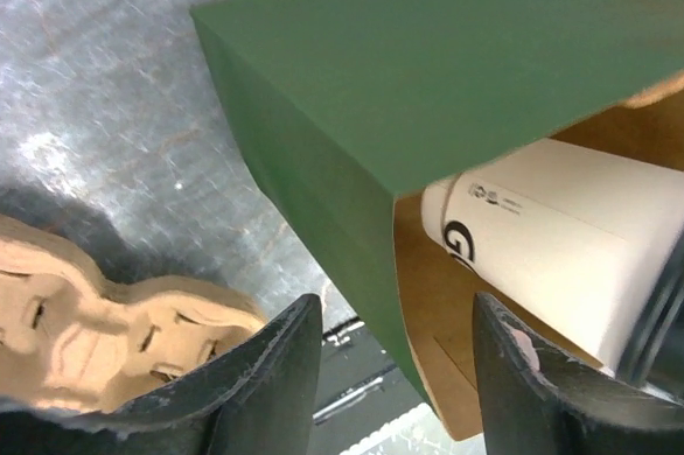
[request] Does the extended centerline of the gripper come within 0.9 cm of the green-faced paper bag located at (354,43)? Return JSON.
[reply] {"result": false}
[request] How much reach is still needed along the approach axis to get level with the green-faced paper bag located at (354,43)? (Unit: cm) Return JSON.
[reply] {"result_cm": 12.7}
